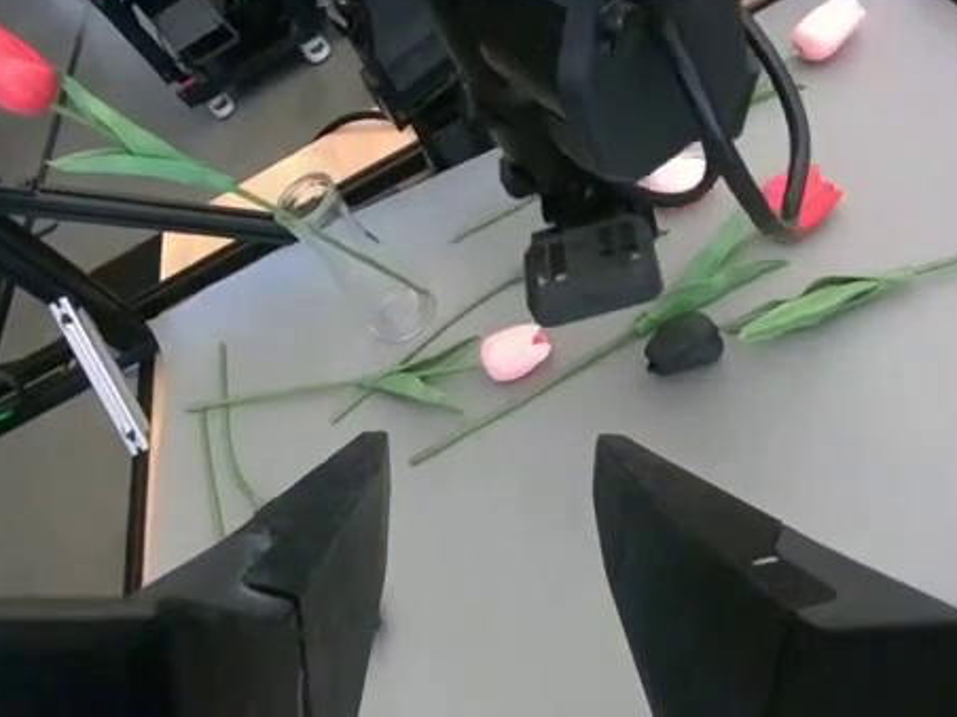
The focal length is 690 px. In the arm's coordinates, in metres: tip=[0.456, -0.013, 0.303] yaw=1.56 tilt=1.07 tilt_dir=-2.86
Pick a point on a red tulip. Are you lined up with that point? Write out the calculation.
Red tulip: at (3, 62)
Spot straight below the gripper: (755, 714)
Gap right in the image ≈ -0.232 m
Gap up in the image ≈ 0.251 m
Image right, in the arm's axes = (cos(yaw), sin(yaw)) = (cos(1.56), sin(1.56)) = (0.011, 1.000)
Image up, in the arm's axes = (-sin(yaw), cos(yaw)) = (-1.000, 0.011)
Move = gap right × image right + gap up × image up = -0.232 × (0.011, 1.000) + 0.251 × (-1.000, 0.011) = (-0.254, -0.229) m
Target = tip + move = (0.456, -0.013) + (-0.254, -0.229) = (0.202, -0.242) m
Length of the move = √((-0.254)² + (-0.229)²) = 0.342 m
Lined up (within 0.02 m)? 0.342 ≥ 0.02, so no
